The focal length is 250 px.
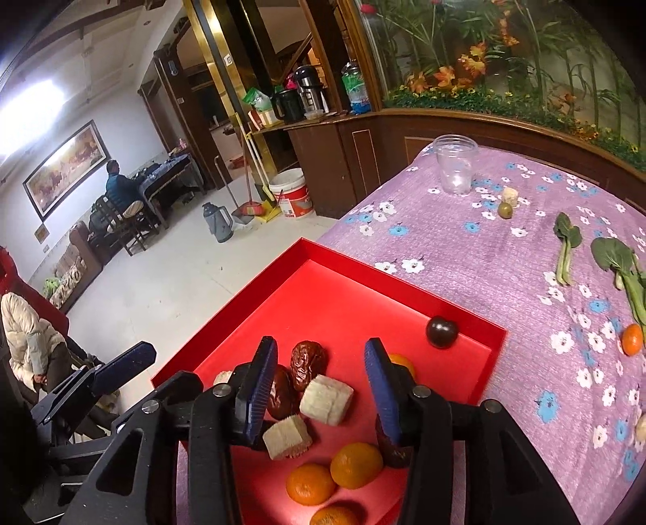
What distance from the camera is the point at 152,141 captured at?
3281 mm

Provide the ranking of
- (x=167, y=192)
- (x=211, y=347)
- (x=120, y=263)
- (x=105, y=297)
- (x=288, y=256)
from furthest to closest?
1. (x=167, y=192)
2. (x=120, y=263)
3. (x=105, y=297)
4. (x=288, y=256)
5. (x=211, y=347)

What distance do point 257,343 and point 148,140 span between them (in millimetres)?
4970

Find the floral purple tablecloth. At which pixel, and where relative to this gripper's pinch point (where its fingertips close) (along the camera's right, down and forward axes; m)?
(477,259), offset (0.183, -0.060, 0.117)

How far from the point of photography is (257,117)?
5.060ft

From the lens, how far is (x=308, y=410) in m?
0.158

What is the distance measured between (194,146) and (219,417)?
3.793 m

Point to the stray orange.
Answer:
(632, 339)

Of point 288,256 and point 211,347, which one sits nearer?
point 211,347

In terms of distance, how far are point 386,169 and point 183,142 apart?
3341 mm

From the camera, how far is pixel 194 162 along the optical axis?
3052 millimetres

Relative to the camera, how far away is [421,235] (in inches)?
11.88

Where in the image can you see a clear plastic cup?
(455, 164)

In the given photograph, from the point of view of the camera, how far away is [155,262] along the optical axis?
2.274 m

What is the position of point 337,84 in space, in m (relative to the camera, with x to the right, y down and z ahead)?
(0.107, -1.117, 1.101)

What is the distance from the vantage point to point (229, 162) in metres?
3.620

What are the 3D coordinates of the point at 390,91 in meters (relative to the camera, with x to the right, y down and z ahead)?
(0.392, -1.022, 1.026)

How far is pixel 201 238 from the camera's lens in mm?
2268

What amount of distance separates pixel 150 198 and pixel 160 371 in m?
3.407
